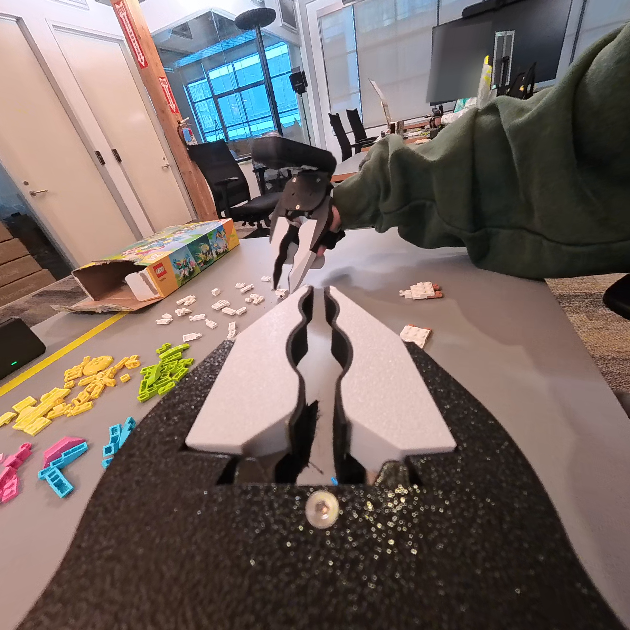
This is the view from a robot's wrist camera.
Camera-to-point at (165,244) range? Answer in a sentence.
The distance from the camera to the point at (165,244) is 54.2 cm.

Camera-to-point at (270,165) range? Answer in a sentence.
The distance from the camera to the point at (270,165) is 32.0 cm.

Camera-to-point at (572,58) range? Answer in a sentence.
The distance from the camera to the point at (572,58) is 430.7 cm.

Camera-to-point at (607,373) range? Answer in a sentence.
The distance from the camera to the point at (607,373) is 95.8 cm.

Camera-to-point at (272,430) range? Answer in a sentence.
The distance from the camera to the point at (272,430) is 6.7 cm.

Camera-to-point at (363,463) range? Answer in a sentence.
The distance from the camera to the point at (363,463) is 7.3 cm.

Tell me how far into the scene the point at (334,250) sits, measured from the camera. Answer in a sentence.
The distance between the lens and the point at (334,250) is 52.1 cm.

